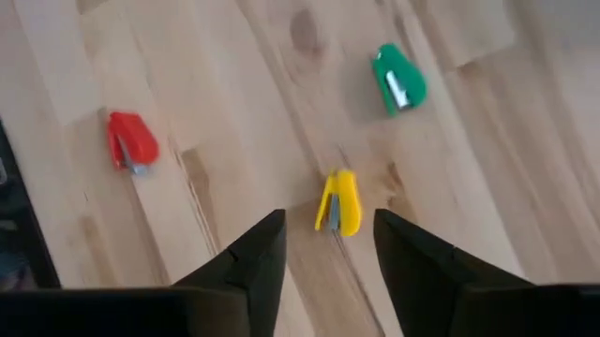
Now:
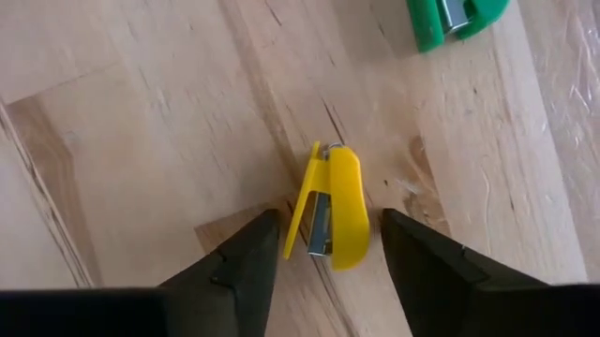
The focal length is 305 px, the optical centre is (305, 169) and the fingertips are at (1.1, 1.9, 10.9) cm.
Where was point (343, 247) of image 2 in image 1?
[347, 224]
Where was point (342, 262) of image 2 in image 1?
[347, 232]
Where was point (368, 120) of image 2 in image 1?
[363, 154]
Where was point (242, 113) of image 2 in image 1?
[294, 154]
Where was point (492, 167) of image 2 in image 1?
[441, 179]
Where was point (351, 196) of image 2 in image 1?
[350, 195]
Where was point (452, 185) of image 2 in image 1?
[416, 191]
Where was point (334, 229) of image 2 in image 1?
[341, 213]
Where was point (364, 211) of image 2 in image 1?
[358, 203]
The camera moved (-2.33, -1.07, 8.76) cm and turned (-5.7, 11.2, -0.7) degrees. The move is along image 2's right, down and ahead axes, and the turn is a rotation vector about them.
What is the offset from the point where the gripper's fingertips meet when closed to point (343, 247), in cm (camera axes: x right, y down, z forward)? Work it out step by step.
In image 1: (347, 224)
Lens distortion: small
Without the rotation = (347, 224) rotated by (5.7, -11.2, 0.7) degrees = (286, 193)
Disparity in x = 286 − 343 = -57 px
Pixels from centre = 286 − 305 = -19 px
Depth = (focal length × move right − pixels from centre × move ahead) / disparity = (305 × (-2.33) − (-19) × 8.76) / (-57) = (-710.65 − (-166.44)) / (-57) = -544.21 / (-57) = 9.5 cm
Right of the camera = (x − centre x) × depth / focal length = (343 − 305) × 9.5 / 305 = 1.2 cm
Down from the camera = (y − centre y) × depth / focal length = (247 − 169) × 9.5 / 305 = 2.4 cm
From the fingertips = (right, down, depth) − fingertips = (1.2, 2.4, 9.5) − (1.1, 1.9, 10.9) = (0.1, 0.5, -1.4) cm
Would closing now pinch that exact spot? yes
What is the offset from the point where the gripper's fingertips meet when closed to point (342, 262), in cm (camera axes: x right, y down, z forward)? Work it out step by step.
In image 1: (347, 232)
Lens distortion: small
Without the rotation = (347, 232) rotated by (5.7, -11.2, 0.7) degrees = (286, 201)
Disparity in y = 201 − 262 = -61 px
Pixels from centre = 201 − 169 = 32 px
Depth = (focal length × move down − pixels from centre × move ahead) / disparity = (305 × (-1.07) − 32 × 8.76) / (-61) = (-326.35 − 280.32) / (-61) = -606.67 / (-61) = 9.9 cm
Right of the camera = (x − centre x) × depth / focal length = (342 − 305) × 9.9 / 305 = 1.2 cm
Down from the camera = (y − centre y) × depth / focal length = (262 − 169) × 9.9 / 305 = 3.0 cm
From the fingertips = (right, down, depth) − fingertips = (1.2, 3.0, 9.9) − (1.1, 1.9, 10.9) = (0.1, 1.1, -1.0) cm
Would closing now pinch that exact spot? yes
